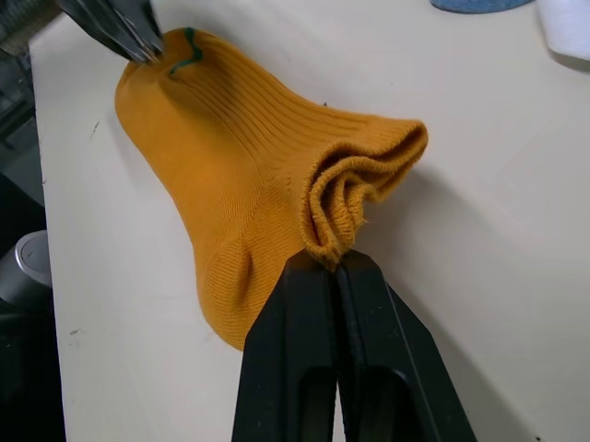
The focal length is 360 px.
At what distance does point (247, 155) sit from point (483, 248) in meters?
0.102

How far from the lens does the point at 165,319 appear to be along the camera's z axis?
0.473 feet

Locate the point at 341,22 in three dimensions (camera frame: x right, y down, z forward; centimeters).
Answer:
(2.5, -10.6, 19.2)

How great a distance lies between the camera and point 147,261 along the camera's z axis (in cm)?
16.2

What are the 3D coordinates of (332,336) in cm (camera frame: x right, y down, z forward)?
(0.6, 2.0, 6.2)

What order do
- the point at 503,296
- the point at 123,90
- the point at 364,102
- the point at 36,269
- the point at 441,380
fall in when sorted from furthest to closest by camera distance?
the point at 36,269
the point at 123,90
the point at 364,102
the point at 503,296
the point at 441,380

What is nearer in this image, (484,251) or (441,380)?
(441,380)

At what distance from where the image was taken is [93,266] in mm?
173

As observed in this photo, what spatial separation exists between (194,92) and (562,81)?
165mm

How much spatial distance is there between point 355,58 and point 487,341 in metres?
0.137

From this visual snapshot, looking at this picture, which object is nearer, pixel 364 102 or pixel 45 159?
pixel 364 102

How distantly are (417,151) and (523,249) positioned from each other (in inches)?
1.89

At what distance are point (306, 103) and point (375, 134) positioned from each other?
61mm

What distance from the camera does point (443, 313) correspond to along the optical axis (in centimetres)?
11.4

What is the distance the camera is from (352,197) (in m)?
0.092

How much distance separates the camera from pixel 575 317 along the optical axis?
0.338 feet

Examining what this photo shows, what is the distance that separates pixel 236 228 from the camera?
136 millimetres

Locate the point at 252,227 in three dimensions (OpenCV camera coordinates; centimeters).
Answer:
(-1.6, 0.3, 13.3)

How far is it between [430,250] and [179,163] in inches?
4.66

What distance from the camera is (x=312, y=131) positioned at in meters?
0.148

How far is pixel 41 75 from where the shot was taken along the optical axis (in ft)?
0.920

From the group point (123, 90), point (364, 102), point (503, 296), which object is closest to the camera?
point (503, 296)
